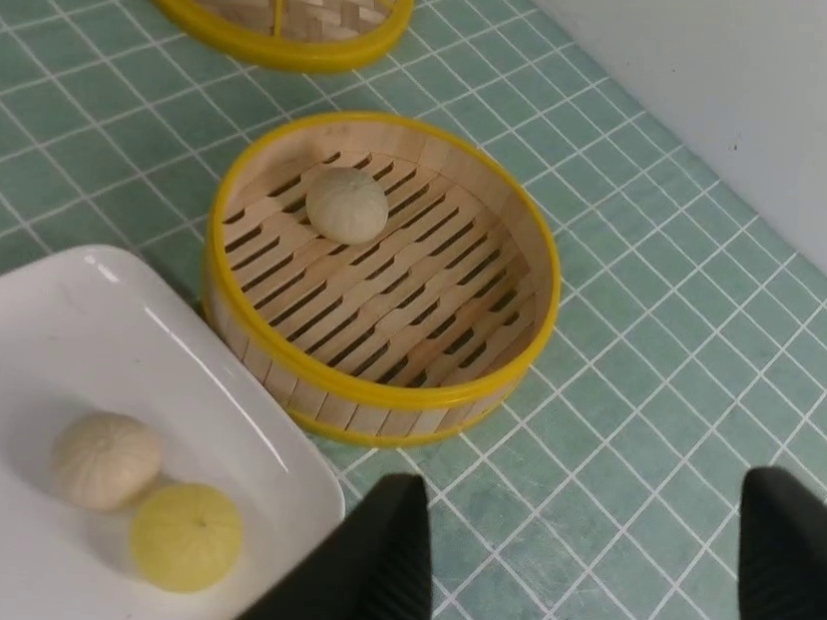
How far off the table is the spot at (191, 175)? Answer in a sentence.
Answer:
It's 0mm up.
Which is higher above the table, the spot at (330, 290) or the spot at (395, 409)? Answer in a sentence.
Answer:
The spot at (395, 409) is higher.
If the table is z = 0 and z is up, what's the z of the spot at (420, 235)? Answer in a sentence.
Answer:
Its height is 27mm.
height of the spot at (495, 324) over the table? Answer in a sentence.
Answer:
Its height is 29mm.
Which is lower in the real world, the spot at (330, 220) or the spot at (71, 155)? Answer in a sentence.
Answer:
It's the spot at (71, 155).
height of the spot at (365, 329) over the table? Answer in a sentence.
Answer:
It's 27mm up.
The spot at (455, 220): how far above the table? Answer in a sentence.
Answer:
Its height is 27mm.
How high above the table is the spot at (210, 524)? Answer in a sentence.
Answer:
It's 46mm up.
